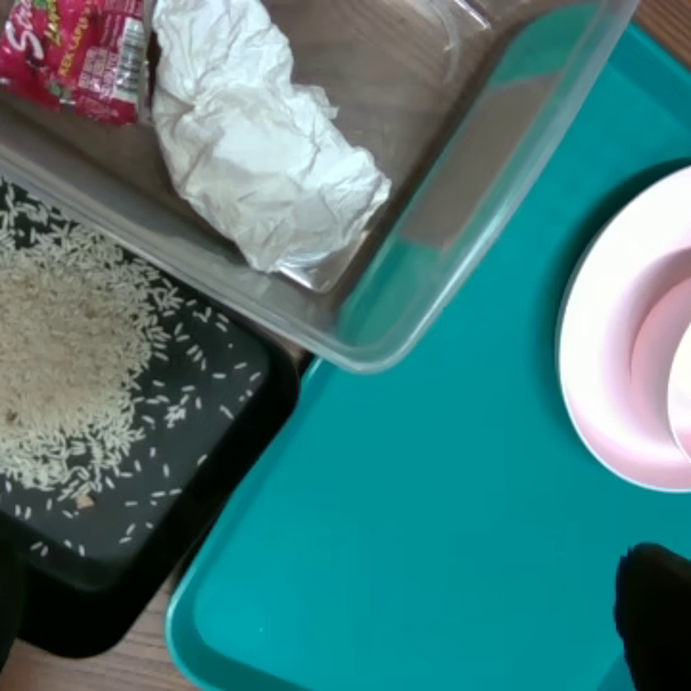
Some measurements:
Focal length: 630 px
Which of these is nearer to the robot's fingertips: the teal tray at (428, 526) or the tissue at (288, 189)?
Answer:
The tissue
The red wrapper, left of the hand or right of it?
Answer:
Left
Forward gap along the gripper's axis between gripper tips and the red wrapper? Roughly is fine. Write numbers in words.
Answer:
Eight inches
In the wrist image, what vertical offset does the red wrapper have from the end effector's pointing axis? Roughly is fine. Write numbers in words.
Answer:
Three inches up
